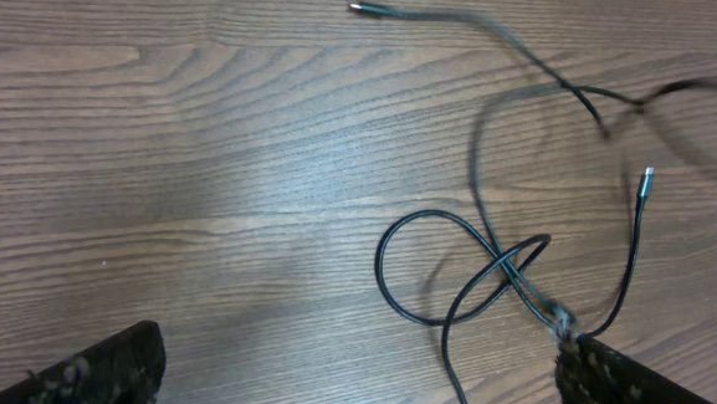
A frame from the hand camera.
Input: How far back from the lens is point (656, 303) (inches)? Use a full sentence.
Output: Along the camera's viewing axis, point (656, 303) is 16in out.
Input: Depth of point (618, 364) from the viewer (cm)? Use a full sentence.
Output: From the viewpoint of this photo, point (618, 364) is 7cm away.
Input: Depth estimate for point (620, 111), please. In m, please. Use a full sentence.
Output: The z-distance from the camera to point (620, 111) is 0.39m.
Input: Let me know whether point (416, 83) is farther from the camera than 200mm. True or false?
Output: True
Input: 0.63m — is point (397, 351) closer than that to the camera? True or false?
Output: True
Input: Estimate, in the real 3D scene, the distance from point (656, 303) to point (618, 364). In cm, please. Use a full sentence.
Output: From point (656, 303) to point (618, 364) it is 42cm.
